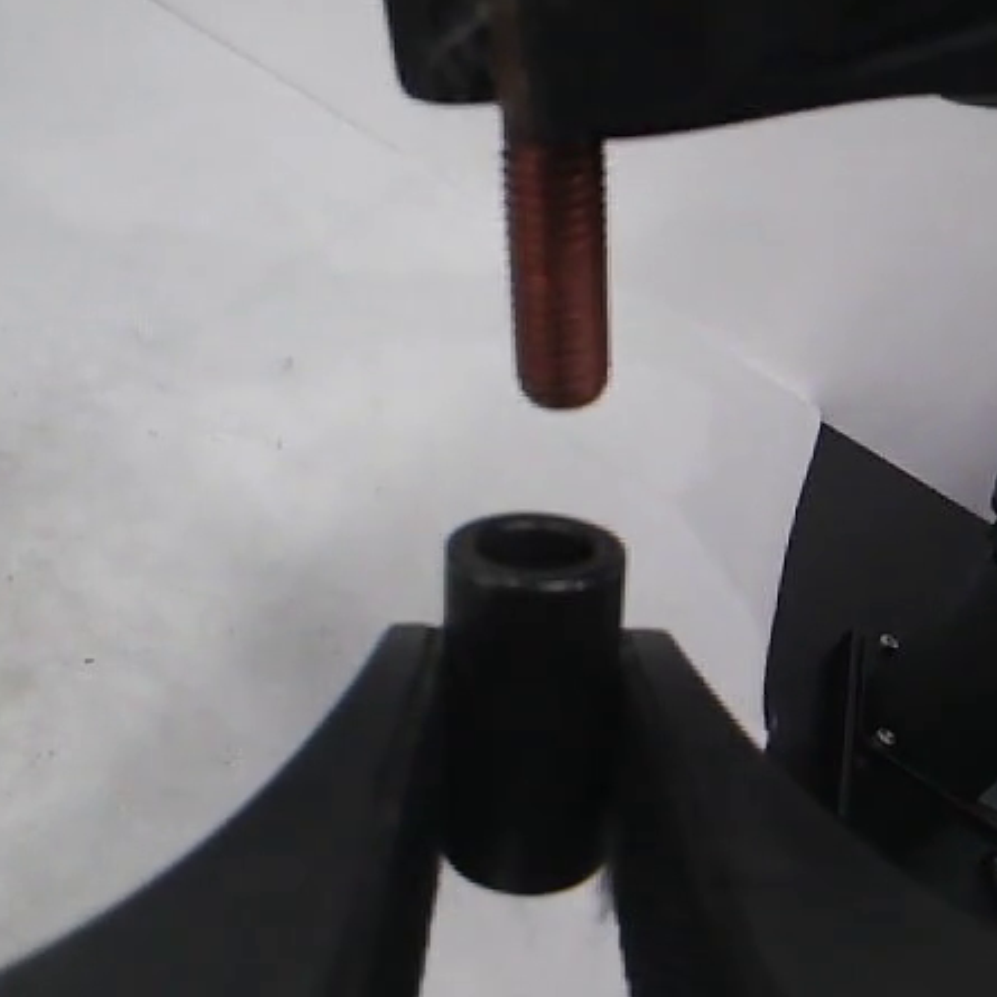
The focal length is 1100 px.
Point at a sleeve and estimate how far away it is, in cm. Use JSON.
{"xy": [534, 686], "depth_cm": 10.4}
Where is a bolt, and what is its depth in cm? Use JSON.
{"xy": [561, 258], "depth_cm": 9.3}
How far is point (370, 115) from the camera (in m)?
0.749
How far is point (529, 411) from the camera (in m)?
0.561
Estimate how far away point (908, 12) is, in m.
0.096
